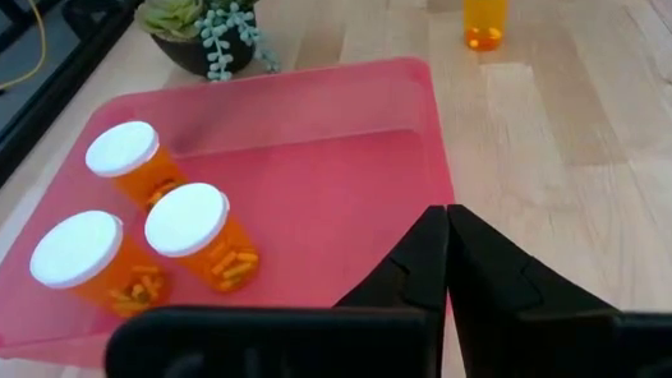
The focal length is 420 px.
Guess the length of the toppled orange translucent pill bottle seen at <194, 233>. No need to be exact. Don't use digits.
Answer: seventy-three millimetres
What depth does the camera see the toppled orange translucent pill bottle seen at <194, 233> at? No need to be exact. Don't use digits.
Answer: two hundred twenty-eight millimetres
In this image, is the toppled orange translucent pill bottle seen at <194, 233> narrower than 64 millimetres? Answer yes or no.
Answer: yes
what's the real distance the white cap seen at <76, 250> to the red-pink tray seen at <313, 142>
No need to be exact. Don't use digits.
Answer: one hundred seventy-eight millimetres
